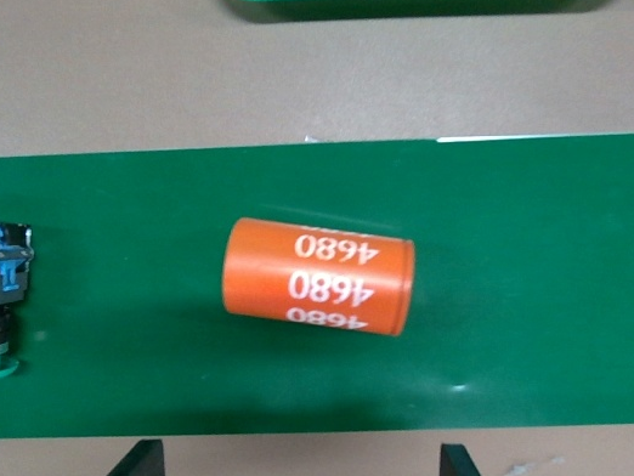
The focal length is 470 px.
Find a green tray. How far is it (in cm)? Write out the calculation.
Location: (567, 307)
Endpoints: (329, 145), (338, 429)
Size in the image = sqrt((338 - 329)^2 + (429 - 145)^2) = 284 px
True size ≈ 14.5 cm
Depth = focal length * true size / size in the image = 470 * 14.5 / 284 = 24.0 cm
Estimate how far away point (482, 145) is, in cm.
22.7
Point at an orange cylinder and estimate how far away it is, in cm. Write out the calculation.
Location: (313, 276)
Endpoints: (225, 263), (410, 289)
Size in the image = sqrt((410 - 225)^2 + (289 - 263)^2) = 187 px
True size ≈ 7.8 cm
Depth = focal length * true size / size in the image = 470 * 7.8 / 187 = 19.6 cm
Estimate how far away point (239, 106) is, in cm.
29.4
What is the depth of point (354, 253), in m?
0.199
